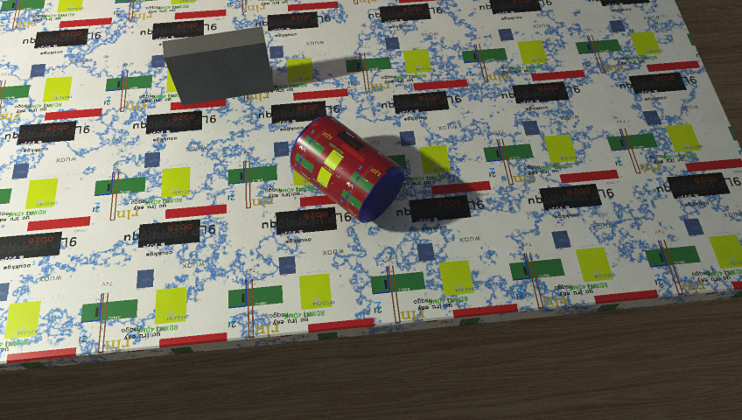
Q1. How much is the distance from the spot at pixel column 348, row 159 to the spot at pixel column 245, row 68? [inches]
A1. 7.5 in

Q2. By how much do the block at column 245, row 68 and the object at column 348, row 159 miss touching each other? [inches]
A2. 4.2 in

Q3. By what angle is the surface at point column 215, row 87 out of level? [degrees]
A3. 90°

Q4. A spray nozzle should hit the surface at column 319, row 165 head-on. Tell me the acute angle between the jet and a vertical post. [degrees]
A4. 48°

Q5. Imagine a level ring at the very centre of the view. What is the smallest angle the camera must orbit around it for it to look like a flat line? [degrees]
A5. 61°

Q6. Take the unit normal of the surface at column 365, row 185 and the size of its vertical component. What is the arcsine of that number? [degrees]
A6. 62°

